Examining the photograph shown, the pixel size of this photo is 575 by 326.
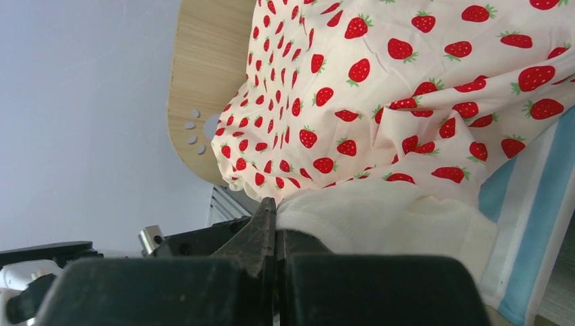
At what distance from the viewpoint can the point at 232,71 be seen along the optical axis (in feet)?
1.607

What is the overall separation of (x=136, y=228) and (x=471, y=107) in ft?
2.838

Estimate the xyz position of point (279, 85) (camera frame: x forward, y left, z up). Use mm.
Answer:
(325, 5, 89)

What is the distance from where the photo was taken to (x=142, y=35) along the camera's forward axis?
0.690 m

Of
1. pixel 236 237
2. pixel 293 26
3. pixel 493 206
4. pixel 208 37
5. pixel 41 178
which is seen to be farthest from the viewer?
pixel 41 178

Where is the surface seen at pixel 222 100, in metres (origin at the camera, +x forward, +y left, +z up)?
(0.495, 0.103, 0.111)

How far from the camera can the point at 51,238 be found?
714 millimetres

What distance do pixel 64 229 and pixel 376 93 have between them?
832 millimetres

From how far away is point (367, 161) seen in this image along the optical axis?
237mm

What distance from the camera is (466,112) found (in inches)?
7.40

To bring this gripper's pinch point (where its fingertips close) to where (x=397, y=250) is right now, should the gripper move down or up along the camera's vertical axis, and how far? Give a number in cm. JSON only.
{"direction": "down", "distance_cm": 2.0}

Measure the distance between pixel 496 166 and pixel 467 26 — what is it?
108 mm

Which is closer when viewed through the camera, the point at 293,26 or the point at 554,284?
the point at 554,284

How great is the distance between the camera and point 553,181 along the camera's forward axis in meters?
0.207

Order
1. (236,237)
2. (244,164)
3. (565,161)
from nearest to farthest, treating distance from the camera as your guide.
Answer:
(236,237) → (565,161) → (244,164)

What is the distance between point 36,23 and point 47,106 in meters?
0.166

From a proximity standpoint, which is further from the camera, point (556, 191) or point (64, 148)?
point (64, 148)

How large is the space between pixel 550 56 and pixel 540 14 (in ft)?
0.082

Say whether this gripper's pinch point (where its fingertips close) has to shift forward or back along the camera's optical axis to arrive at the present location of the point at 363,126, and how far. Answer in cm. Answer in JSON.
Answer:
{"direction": "forward", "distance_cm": 7.0}

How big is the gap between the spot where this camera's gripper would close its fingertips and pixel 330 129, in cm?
10.4

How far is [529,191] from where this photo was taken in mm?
222

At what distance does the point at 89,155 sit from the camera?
704 mm

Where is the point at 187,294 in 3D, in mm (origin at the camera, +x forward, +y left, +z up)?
(32, 10, -14)

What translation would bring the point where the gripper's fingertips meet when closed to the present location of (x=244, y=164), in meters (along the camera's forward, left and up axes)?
(0.231, 0.048, 0.021)

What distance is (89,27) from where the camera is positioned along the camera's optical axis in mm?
629

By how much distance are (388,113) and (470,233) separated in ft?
0.300

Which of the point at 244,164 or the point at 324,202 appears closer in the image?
the point at 324,202
